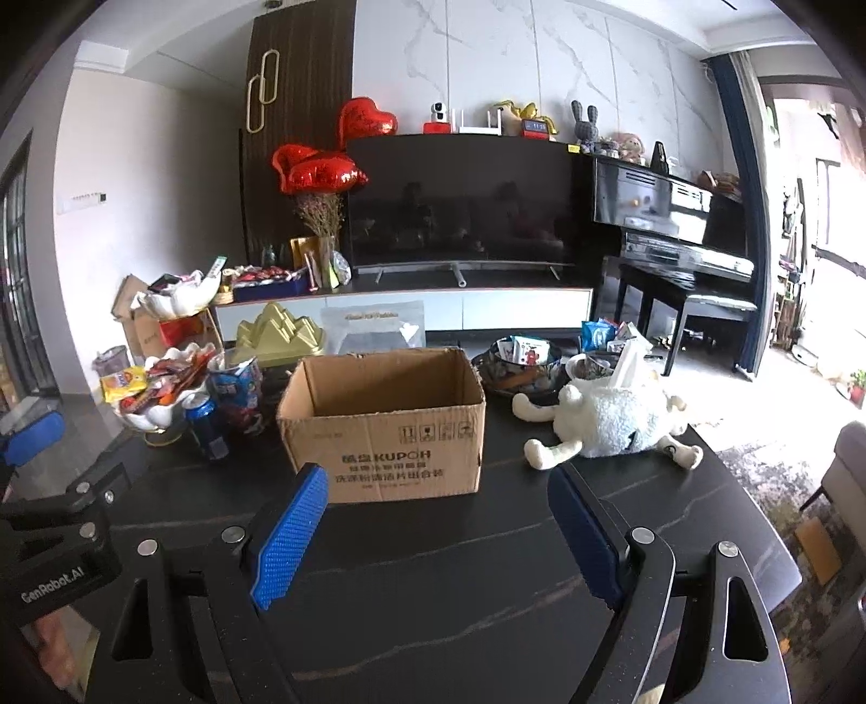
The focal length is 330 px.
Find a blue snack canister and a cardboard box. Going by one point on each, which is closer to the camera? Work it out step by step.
Blue snack canister: pixel (199, 409), depth ≈ 41.9 cm
Cardboard box: pixel (392, 424), depth ≈ 34.9 cm
Compare the depths: 34.9 < 41.9
Answer: cardboard box
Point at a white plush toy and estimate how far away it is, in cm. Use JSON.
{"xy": [599, 416], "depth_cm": 44.4}
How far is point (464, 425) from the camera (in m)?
0.362
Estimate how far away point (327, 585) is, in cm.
30.3
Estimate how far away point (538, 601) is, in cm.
28.3
